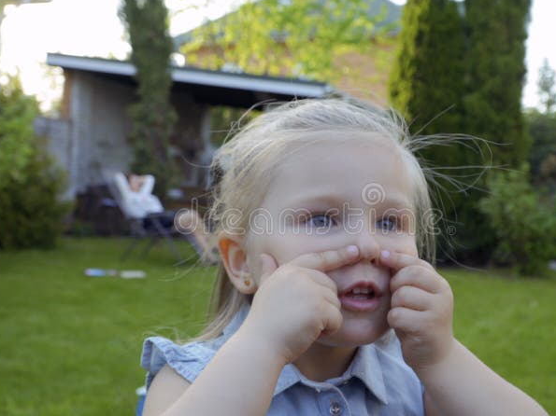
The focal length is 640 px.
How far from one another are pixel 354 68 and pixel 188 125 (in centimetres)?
982

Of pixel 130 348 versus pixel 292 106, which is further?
pixel 130 348

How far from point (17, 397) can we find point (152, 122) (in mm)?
9398

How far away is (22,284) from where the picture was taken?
7.08m

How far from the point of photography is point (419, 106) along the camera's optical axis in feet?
30.7

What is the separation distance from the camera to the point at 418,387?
5.20ft

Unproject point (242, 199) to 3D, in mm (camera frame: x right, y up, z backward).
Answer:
(-86, 22, -1576)

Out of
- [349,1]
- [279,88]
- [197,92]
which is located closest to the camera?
[279,88]

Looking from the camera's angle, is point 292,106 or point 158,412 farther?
point 292,106

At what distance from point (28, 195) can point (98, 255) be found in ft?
4.34

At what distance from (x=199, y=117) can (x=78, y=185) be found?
15.3ft

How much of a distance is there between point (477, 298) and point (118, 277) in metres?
4.12

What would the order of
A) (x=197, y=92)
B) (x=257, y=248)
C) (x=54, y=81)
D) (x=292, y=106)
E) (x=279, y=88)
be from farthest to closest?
1. (x=54, y=81)
2. (x=197, y=92)
3. (x=279, y=88)
4. (x=292, y=106)
5. (x=257, y=248)

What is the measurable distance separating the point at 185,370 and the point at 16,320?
452 centimetres

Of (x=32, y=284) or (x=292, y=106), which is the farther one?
(x=32, y=284)

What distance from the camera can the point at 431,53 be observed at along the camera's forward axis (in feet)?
31.0

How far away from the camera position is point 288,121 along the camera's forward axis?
159 cm

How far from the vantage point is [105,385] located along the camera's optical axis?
3.99 m

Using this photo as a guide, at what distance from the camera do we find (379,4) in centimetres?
2638

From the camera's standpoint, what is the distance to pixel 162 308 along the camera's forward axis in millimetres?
5950

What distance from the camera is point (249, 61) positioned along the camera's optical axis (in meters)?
23.9

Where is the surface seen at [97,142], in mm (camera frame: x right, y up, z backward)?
(-3885, 1423, -14138)

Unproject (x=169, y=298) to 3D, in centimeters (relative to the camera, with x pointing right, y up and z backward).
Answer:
(-107, -90, -645)
